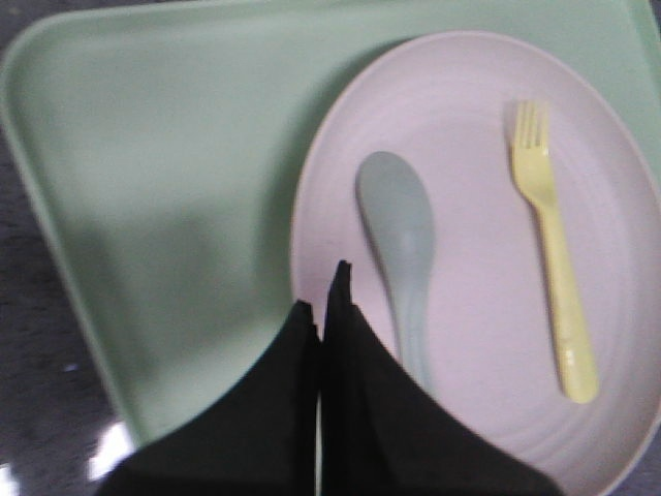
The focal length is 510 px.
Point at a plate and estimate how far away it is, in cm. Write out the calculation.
Position in the image: (435, 100)
Opposite edges: (430, 361), (609, 106)
Size in pixels = √((609 - 430)² + (361 - 106)²) = 312 px
Physical size ≈ 16.8 cm
Distance from the camera = focal length · physical size / size in pixels = 510 · 16.8 / 312 = 27.5 cm
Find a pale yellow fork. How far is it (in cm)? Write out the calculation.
Position in the image: (531, 164)
Opposite edges: (522, 101), (579, 402)
Size in pixels = √((579 - 522)² + (402 - 101)²) = 306 px
Physical size ≈ 16.2 cm
Distance from the camera = focal length · physical size / size in pixels = 510 · 16.2 / 306 = 27.0 cm
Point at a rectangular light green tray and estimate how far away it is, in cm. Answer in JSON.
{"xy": [161, 123], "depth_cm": 20.1}
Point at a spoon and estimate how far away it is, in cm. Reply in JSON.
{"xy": [396, 209], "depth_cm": 22.4}
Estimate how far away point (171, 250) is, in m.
0.198
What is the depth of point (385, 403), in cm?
7.7
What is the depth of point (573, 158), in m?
0.292
